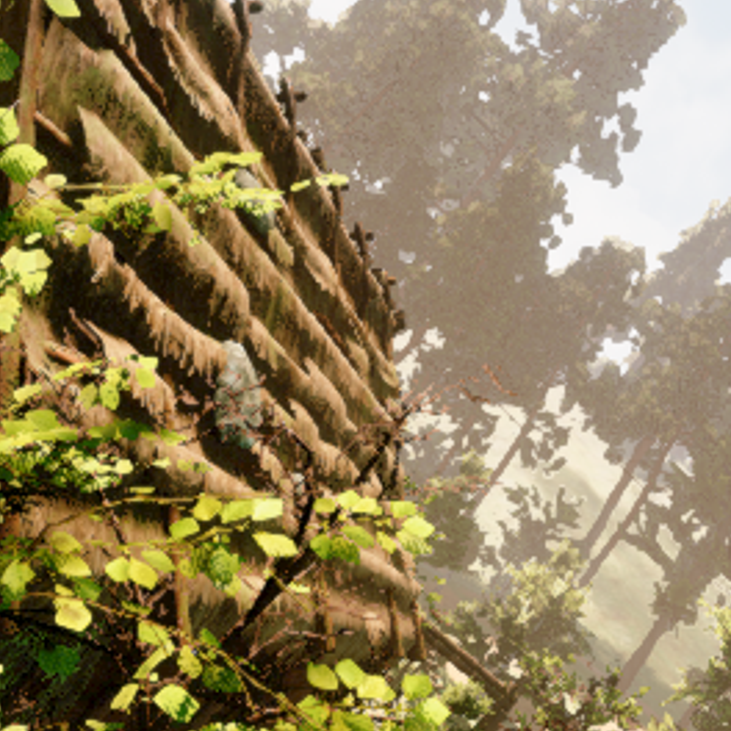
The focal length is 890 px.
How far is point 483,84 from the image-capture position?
75.9 meters

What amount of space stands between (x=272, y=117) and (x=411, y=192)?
55896mm

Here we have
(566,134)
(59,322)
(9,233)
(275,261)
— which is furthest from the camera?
(566,134)

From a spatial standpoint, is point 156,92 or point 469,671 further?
point 469,671

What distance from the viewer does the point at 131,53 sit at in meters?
6.80

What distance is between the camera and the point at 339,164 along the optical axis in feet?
228

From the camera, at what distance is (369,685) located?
6.80 ft

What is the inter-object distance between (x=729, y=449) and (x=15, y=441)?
220ft

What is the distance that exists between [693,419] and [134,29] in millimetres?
63128

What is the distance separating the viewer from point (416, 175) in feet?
217

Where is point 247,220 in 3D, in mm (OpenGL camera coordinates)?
(-1188, 1524, -9099)

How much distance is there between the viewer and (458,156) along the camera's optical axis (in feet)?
254

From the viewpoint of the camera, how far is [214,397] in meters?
7.68

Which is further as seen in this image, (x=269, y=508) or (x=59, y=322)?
(x=59, y=322)

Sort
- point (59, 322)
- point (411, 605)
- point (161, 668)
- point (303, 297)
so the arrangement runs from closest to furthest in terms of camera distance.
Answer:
1. point (59, 322)
2. point (161, 668)
3. point (303, 297)
4. point (411, 605)

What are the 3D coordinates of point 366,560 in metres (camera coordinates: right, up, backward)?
(0.05, -2.61, -12.28)

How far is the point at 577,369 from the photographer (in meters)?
67.9

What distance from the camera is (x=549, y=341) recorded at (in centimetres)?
6743

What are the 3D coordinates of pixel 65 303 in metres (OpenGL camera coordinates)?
(-1.89, 0.42, -5.70)

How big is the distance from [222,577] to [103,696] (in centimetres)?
629

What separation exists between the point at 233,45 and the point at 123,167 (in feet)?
11.7

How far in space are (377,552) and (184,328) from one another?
737 cm

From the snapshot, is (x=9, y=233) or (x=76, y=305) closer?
(x=9, y=233)
